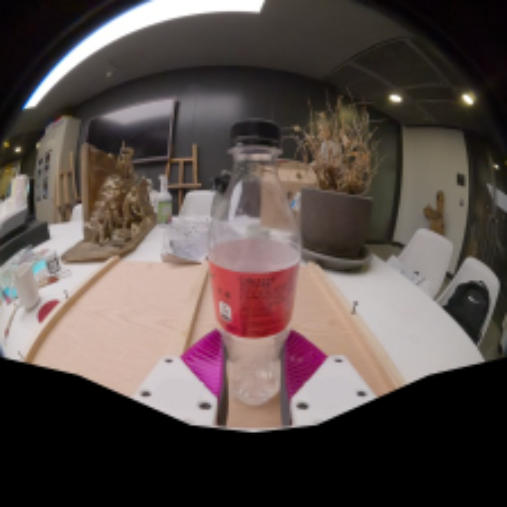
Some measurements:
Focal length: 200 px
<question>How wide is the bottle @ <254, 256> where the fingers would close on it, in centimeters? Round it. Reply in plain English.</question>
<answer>The bottle @ <254, 256> has a width of 4 cm.</answer>
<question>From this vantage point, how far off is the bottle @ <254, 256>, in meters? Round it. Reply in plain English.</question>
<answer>From where the picture was taken, the bottle @ <254, 256> is about 0.09 m away.</answer>
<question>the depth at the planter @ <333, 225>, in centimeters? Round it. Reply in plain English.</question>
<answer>The planter @ <333, 225> lies at roughly 47 cm from the camera.</answer>
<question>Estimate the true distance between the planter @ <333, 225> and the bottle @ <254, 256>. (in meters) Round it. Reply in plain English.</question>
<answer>As the crow flies, the planter @ <333, 225> to the bottle @ <254, 256> is 0.44 m.</answer>
